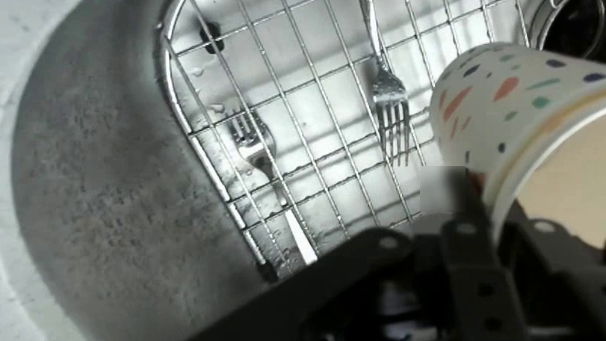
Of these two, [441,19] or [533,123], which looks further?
[441,19]

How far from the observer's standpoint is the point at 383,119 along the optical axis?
42.0 centimetres

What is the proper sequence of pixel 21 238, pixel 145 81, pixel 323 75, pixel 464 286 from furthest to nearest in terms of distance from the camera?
pixel 323 75
pixel 145 81
pixel 21 238
pixel 464 286

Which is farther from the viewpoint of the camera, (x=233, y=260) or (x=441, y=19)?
(x=233, y=260)

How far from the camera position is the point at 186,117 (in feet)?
1.31

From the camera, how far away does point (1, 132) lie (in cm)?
16.4

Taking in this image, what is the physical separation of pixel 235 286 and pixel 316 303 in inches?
12.86

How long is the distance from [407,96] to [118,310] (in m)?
0.26

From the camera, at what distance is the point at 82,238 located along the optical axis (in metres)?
0.24

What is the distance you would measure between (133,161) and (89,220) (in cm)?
7.6

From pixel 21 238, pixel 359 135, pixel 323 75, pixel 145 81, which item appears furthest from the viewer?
pixel 359 135

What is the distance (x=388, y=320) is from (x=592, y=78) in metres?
0.09

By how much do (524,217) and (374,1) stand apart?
0.28m

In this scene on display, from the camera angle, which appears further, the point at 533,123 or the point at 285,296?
the point at 533,123

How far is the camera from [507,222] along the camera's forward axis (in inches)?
5.14

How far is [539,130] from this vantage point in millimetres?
138

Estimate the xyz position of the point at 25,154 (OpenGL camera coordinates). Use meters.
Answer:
(-0.095, 0.006, -0.203)

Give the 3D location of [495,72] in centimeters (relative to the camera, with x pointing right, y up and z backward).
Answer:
(6.7, 3.4, -18.4)

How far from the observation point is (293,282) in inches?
4.21

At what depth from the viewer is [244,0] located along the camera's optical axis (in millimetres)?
372

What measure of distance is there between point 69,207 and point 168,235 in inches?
3.82

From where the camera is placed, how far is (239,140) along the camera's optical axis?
0.42 meters

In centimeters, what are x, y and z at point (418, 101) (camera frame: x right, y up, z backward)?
(9.1, 5.4, -42.1)
